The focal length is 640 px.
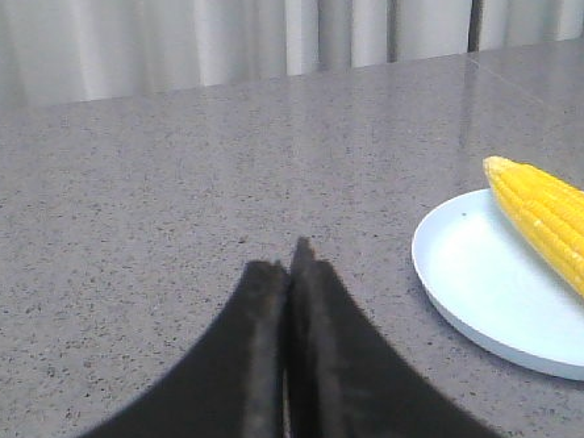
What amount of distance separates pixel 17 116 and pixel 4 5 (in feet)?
0.39

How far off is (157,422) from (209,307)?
348 millimetres

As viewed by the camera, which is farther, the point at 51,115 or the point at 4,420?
the point at 51,115

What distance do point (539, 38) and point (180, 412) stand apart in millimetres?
906

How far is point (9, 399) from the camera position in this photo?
358 mm

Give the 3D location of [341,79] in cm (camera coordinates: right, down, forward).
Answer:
(5.9, -16.6, 75.9)

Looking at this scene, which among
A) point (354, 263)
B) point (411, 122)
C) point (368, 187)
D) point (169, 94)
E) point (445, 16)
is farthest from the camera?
point (445, 16)

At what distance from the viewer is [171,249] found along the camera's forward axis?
0.47 metres

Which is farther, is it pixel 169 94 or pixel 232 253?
pixel 169 94

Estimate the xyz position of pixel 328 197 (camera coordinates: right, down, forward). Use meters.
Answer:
(0.029, -0.017, 0.522)

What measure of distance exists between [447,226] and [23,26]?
1.684ft

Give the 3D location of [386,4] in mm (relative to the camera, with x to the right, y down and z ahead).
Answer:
(117, -266, 782)

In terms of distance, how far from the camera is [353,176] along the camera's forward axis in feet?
1.80

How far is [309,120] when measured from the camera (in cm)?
65.7

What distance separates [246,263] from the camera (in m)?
0.44

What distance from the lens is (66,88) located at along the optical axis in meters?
0.73

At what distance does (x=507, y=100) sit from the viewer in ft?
2.23

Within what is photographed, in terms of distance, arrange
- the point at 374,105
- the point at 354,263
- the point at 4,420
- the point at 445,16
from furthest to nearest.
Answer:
1. the point at 445,16
2. the point at 374,105
3. the point at 354,263
4. the point at 4,420

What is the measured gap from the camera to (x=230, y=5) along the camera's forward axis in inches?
28.65

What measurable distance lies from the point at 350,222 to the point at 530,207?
12.9 cm

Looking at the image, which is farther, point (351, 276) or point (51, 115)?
point (51, 115)

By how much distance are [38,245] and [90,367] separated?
0.14m

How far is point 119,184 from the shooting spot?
0.56 m
